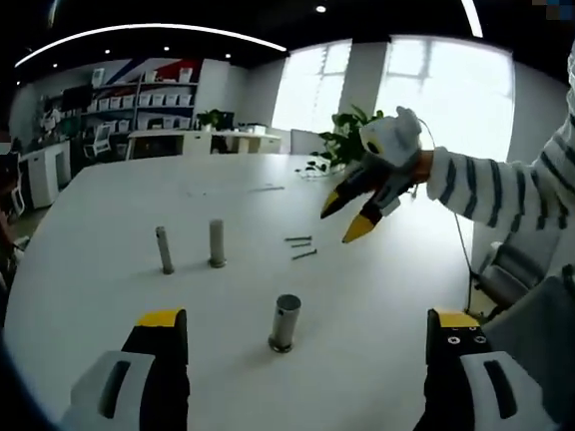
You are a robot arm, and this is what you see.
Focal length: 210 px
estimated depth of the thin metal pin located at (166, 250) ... 0.23 metres
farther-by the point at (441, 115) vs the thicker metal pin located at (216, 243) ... 1.45 metres
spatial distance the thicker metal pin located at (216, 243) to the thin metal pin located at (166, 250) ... 0.07 metres
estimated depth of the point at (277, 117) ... 4.07 metres
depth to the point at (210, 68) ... 4.03 metres
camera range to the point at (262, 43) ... 3.04 metres
